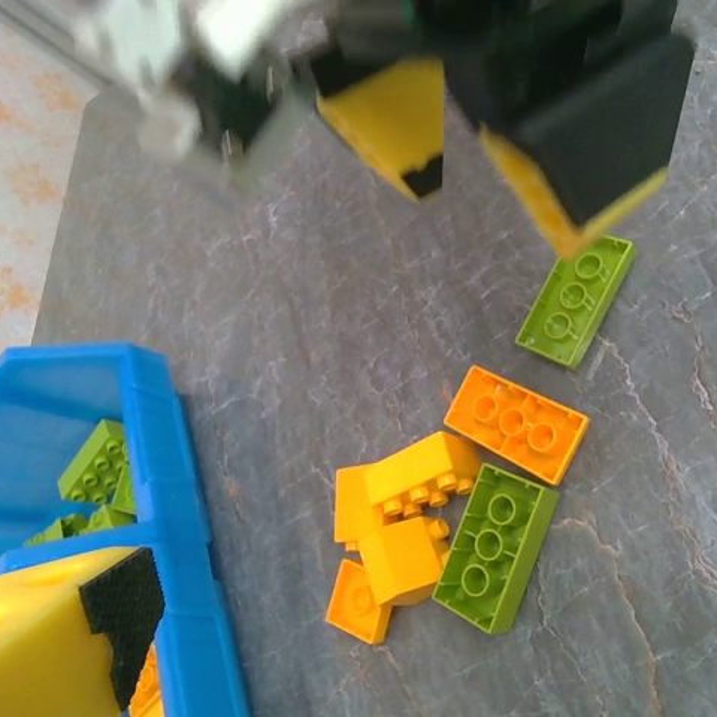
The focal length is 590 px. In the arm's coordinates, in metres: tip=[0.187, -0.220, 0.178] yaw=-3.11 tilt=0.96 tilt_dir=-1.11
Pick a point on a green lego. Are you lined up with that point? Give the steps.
Green lego: pixel (505, 523)
Where the gripper would land if lowered vertically: (674, 587)
Gap right in the image ≈ -0.060 m
Gap up in the image ≈ 0.026 m
Image right, in the arm's axes = (cos(yaw), sin(yaw)) = (cos(-3.11), sin(-3.11)) = (-1.000, -0.032)
Image up, in the arm's axes = (-sin(yaw), cos(yaw)) = (0.032, -1.000)
Move = gap right * image right + gap up * image up = -0.060 * (-1.000, -0.032) + 0.026 * (0.032, -1.000) = (0.061, -0.024) m
Target = tip + move = (0.187, -0.220) + (0.061, -0.024) = (0.248, -0.244) m
Distance to move = sqrt(0.061^2 + (-0.024)^2) = 0.066 m
Lined up (within 0.02 m)? 0.066 >= 0.02, so no
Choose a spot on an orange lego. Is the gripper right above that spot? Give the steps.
Orange lego: pixel (525, 426)
Where the gripper would land if lowered vertically: (674, 587)
Gap right in the image ≈ -0.049 m
Gap up in the image ≈ 0.067 m
Image right, in the arm's axes = (cos(yaw), sin(yaw)) = (cos(-3.11), sin(-3.11)) = (-1.000, -0.032)
Image up, in the arm's axes = (-sin(yaw), cos(yaw)) = (0.032, -1.000)
Move = gap right * image right + gap up * image up = -0.049 * (-1.000, -0.032) + 0.067 * (0.032, -1.000) = (0.051, -0.065) m
Target = tip + move = (0.187, -0.220) + (0.051, -0.065) = (0.238, -0.285) m
Distance to move = sqrt(0.051^2 + (-0.065)^2) = 0.083 m
Lined up (within 0.02 m)? 0.083 >= 0.02, so no
